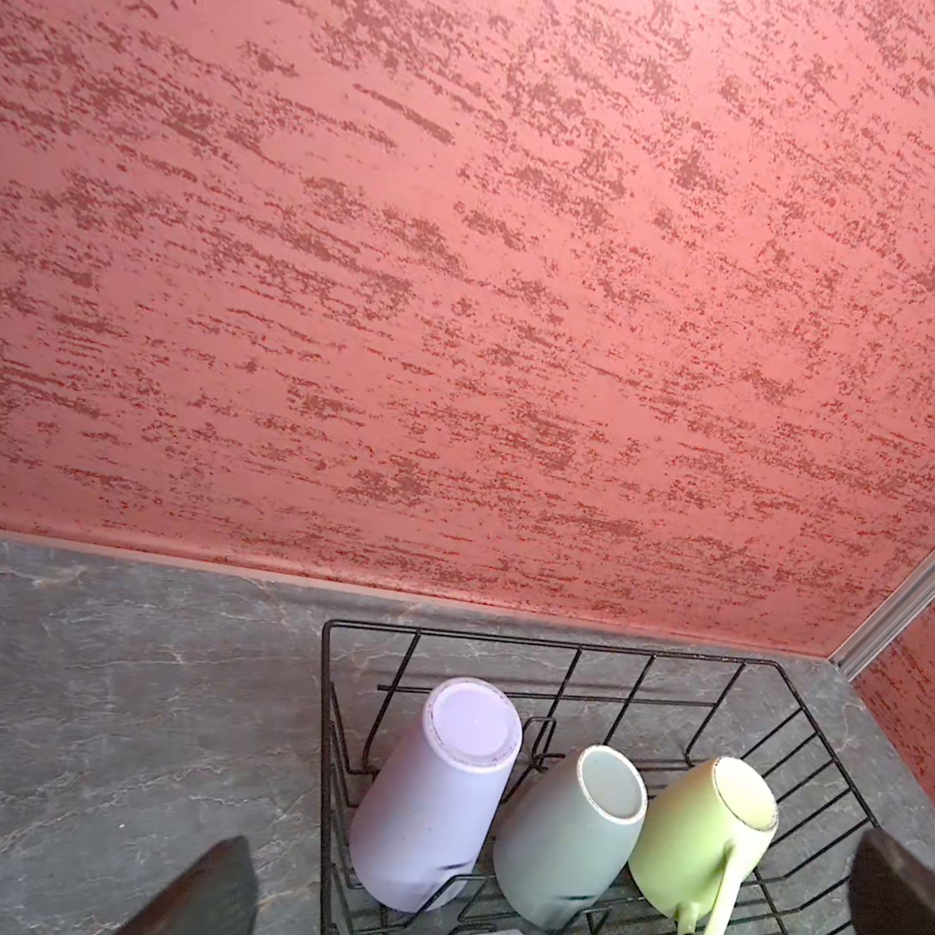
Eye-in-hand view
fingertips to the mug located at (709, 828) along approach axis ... 22.6 centimeters.
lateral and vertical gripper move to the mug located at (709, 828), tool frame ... Right by 11.2 centimeters / down by 28.3 centimeters.
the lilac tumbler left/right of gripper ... Left.
